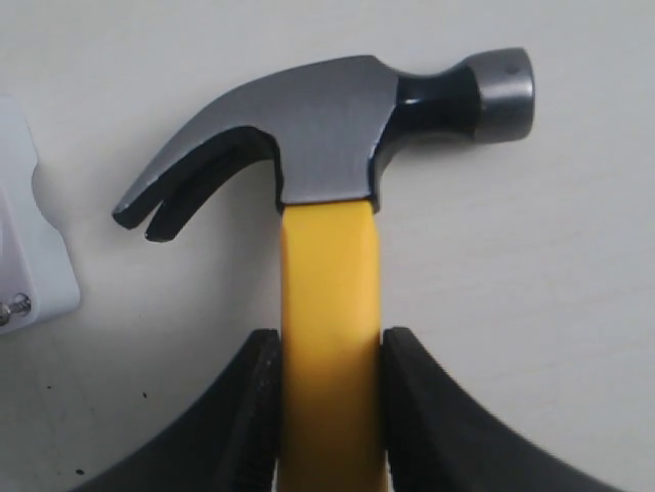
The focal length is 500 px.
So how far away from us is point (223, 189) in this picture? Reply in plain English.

Approximately 17.3 centimetres.

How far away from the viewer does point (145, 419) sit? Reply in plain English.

Estimated at 19.0 centimetres.

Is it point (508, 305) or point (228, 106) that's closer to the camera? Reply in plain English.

Point (228, 106) is closer to the camera.

